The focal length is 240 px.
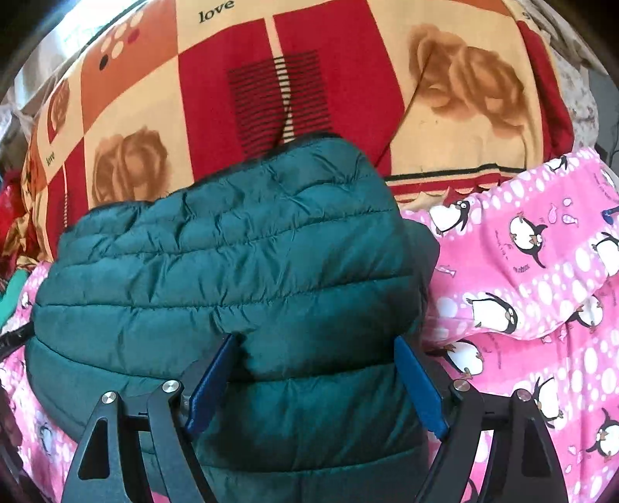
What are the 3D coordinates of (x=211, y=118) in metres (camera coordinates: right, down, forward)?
(-0.119, -0.185, 0.221)

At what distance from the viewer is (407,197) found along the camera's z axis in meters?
0.236

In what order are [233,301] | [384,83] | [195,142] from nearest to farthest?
[233,301], [384,83], [195,142]

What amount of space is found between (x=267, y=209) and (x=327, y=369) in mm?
109

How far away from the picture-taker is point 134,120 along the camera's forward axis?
0.217 m

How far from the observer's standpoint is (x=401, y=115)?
0.668 feet

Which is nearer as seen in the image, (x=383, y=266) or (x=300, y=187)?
(x=383, y=266)

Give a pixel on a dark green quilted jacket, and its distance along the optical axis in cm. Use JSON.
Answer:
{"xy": [232, 263], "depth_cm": 13.5}

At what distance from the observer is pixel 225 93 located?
0.680ft

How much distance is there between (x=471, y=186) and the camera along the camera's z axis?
0.216m

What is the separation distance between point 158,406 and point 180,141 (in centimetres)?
29.7

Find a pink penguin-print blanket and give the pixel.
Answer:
[522,278]

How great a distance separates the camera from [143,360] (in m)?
0.112

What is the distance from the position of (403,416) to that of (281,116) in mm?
285

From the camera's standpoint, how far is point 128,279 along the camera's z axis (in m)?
0.130

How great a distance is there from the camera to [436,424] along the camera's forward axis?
61 mm

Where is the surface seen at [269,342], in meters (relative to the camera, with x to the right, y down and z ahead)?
(-0.021, 0.034, 0.113)

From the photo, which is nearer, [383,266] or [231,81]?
[383,266]

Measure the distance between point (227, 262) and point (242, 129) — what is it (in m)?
0.183
